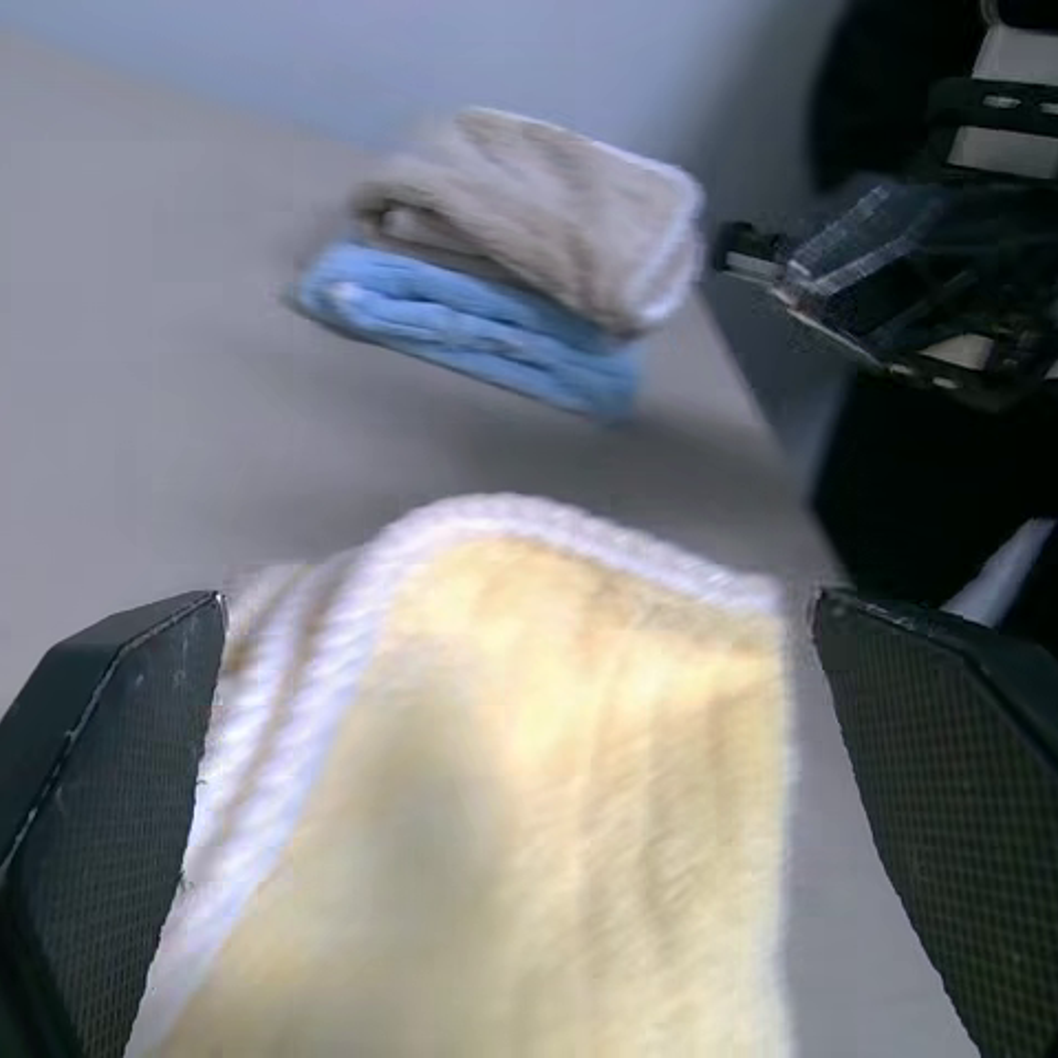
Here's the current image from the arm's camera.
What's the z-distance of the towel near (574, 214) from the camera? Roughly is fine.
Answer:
0.37 m.
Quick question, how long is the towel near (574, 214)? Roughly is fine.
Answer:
0.15 m.
